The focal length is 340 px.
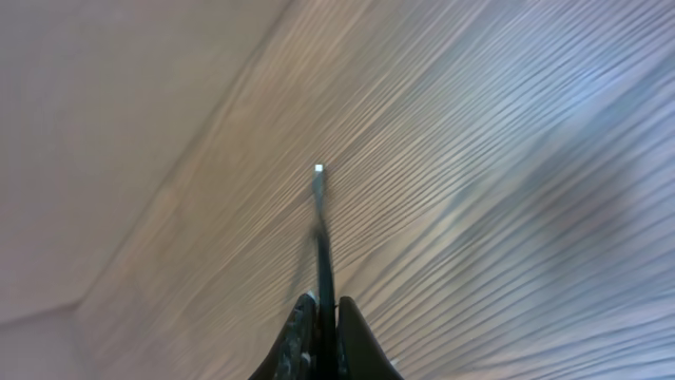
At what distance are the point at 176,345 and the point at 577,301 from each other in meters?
0.527

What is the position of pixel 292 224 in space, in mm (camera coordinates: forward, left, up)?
(375, 46, -39)

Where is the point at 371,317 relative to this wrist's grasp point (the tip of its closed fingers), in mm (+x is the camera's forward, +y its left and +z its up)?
(232, -36, -88)

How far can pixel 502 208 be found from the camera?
10.12 inches

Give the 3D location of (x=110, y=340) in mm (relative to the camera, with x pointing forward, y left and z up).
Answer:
(655, 433, -294)

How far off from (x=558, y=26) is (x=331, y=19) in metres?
0.192

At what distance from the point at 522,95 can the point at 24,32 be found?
0.370 meters

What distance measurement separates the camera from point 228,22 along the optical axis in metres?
0.337

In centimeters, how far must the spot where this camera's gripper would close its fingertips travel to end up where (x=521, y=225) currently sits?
20.8

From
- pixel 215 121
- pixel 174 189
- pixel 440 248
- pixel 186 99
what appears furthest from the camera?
pixel 174 189

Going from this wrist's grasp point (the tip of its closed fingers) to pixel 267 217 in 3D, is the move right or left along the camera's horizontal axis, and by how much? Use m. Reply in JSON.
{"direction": "left", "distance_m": 0.077}

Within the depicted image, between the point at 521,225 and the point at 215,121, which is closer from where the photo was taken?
the point at 521,225

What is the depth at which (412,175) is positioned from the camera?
0.295m

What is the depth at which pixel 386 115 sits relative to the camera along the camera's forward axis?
0.305 metres

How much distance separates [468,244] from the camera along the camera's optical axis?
0.894 feet

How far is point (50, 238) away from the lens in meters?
0.476

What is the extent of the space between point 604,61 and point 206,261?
1.528ft

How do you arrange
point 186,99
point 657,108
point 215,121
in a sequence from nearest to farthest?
point 657,108 → point 186,99 → point 215,121

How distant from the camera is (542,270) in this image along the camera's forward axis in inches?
9.63

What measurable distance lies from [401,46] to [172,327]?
513 millimetres

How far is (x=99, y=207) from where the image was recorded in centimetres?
47.8

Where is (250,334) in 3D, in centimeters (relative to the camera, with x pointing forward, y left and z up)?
(42.5, 10.5, -18.1)

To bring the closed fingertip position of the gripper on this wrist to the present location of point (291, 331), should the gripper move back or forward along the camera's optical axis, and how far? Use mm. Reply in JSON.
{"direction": "back", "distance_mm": 23}

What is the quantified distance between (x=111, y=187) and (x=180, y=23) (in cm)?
26.1

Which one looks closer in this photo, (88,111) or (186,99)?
(88,111)

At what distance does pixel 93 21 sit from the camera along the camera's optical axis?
272 millimetres
